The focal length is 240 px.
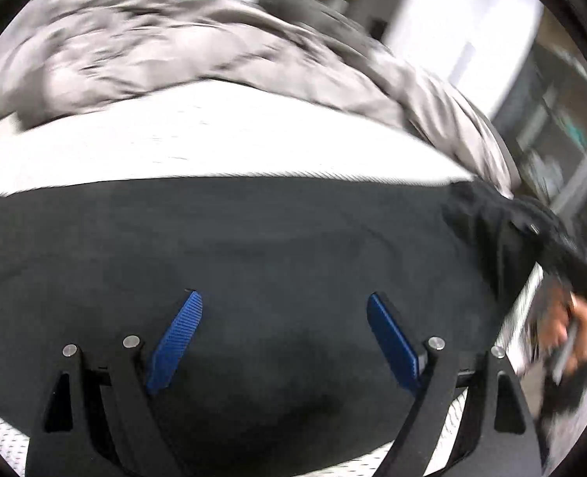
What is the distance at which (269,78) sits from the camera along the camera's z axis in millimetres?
485

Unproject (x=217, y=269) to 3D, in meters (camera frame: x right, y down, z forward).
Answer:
(-0.062, 0.026, 0.192)

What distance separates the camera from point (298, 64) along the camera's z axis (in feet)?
1.651

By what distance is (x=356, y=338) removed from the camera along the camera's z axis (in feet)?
0.579

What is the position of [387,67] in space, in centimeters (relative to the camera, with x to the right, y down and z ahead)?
(29.0, -51.5, 55.8)

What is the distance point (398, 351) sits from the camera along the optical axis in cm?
7.5

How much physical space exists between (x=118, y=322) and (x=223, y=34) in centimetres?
69.4

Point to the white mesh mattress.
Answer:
(197,138)

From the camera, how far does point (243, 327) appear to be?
0.166 metres

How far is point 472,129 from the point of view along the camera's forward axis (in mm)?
565

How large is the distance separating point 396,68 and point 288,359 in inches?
31.38

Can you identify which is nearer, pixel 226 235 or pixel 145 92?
pixel 226 235

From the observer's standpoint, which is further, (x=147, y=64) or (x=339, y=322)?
(x=147, y=64)

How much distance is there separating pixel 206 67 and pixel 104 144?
0.333 meters

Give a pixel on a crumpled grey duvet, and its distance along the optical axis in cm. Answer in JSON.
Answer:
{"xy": [197, 49], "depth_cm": 43.7}

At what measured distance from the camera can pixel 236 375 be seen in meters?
0.141

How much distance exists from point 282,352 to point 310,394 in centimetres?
3.7

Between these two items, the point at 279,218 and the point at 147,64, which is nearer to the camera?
the point at 279,218

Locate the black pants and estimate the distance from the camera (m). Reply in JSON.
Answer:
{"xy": [275, 232], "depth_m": 0.230}

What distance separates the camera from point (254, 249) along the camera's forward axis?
0.213 m
